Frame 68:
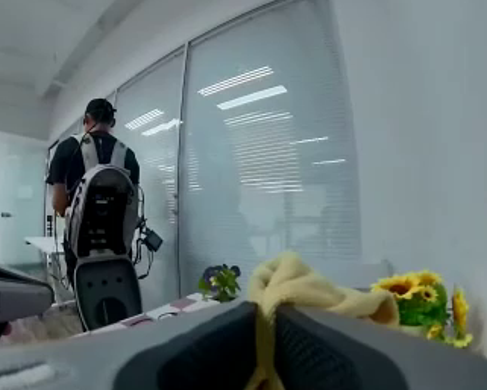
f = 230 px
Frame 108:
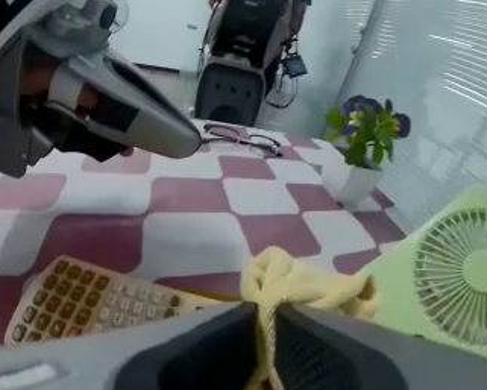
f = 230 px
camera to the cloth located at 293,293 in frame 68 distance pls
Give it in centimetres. 10.7
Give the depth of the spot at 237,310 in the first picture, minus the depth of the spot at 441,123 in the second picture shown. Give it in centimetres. -47.4
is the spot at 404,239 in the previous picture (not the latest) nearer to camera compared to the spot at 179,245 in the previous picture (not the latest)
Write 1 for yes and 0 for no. 1
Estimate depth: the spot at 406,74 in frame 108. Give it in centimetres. 69.3
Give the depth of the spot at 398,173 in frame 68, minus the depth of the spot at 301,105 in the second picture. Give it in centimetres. -67.9
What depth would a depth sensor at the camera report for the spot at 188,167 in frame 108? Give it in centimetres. 30.0
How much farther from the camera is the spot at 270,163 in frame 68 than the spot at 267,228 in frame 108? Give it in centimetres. 88.4
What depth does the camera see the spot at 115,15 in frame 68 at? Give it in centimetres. 224.3
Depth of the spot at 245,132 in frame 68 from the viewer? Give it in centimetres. 122.5
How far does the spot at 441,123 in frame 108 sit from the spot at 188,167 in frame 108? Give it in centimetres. 79.1
